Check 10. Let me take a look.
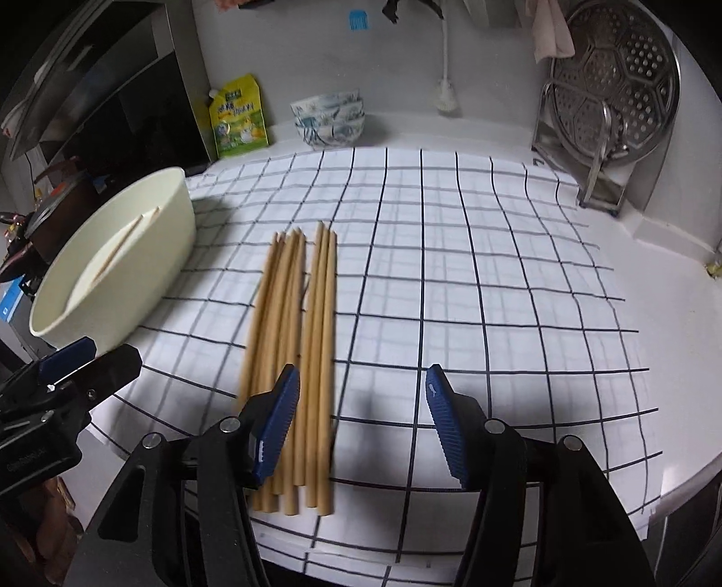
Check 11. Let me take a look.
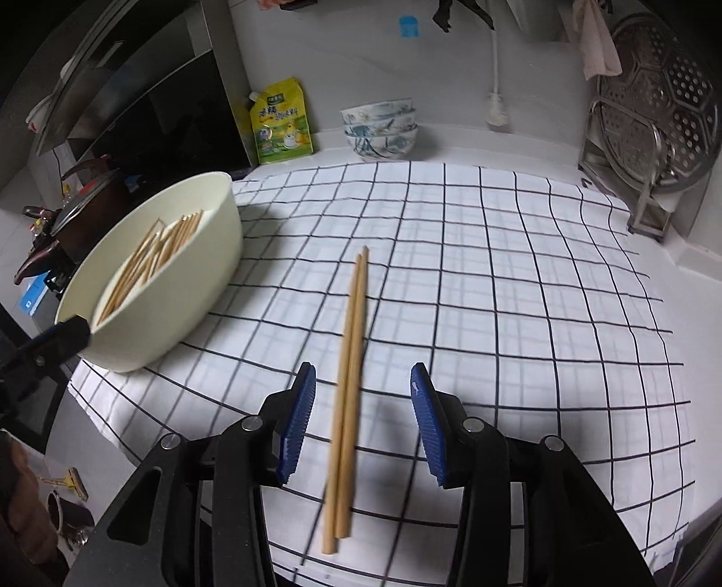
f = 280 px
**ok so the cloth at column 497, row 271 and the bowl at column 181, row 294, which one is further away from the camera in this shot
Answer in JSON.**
{"result": "cloth"}

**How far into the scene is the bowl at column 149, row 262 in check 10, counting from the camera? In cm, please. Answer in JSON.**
{"result_cm": 19.8}

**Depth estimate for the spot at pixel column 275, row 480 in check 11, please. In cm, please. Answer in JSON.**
{"result_cm": 6.4}

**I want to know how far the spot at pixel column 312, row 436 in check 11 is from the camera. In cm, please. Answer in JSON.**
{"result_cm": 16.1}

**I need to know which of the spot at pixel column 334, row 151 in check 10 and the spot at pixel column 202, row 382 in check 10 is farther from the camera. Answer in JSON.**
{"result": "spot at pixel column 334, row 151 in check 10"}

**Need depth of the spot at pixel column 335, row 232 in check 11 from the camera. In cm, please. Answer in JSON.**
{"result_cm": 29.4}

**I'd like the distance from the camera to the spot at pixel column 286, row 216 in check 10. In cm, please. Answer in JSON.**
{"result_cm": 29.8}

